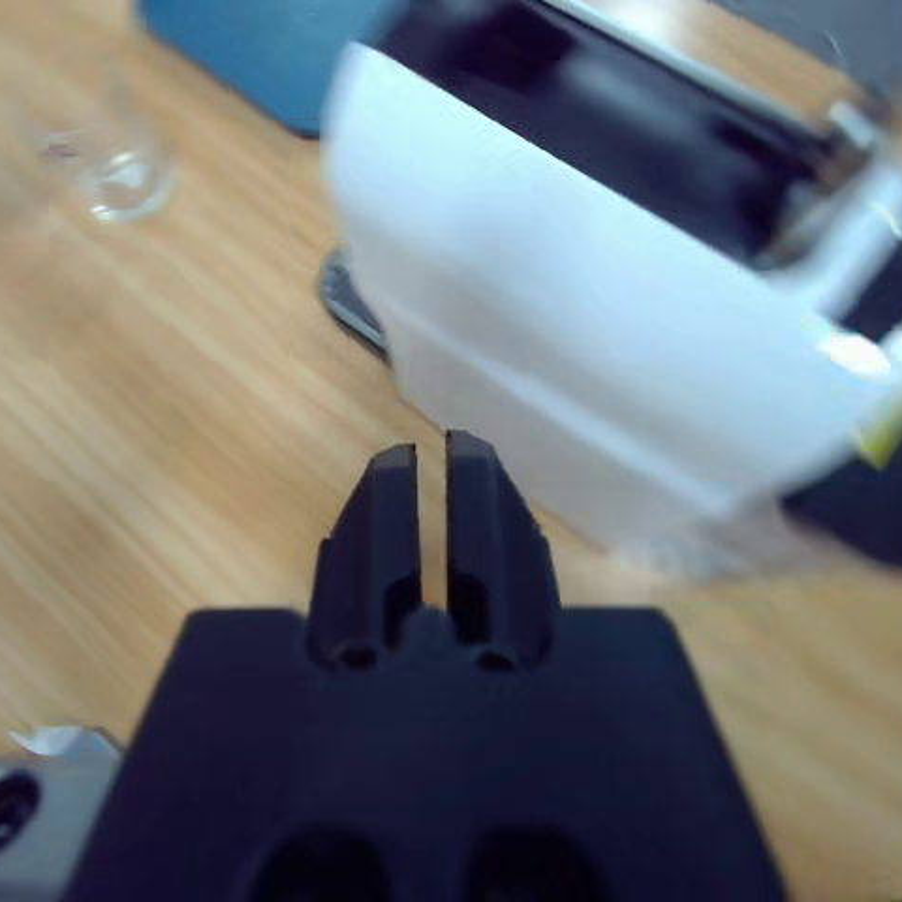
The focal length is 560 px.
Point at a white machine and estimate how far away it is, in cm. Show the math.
Location: (669, 290)
Endpoints: (366, 45), (861, 435)
Span in pixels = sqrt((861 - 366)^2 + (435 - 45)^2) = 630 px
Physical span ≈ 18.2 cm
Distance from the camera = focal length * physical span / span in pixels = 560 * 18.2 / 630 = 16.2 cm
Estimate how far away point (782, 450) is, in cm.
16.5
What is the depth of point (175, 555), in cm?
35.5
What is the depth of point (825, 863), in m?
0.296
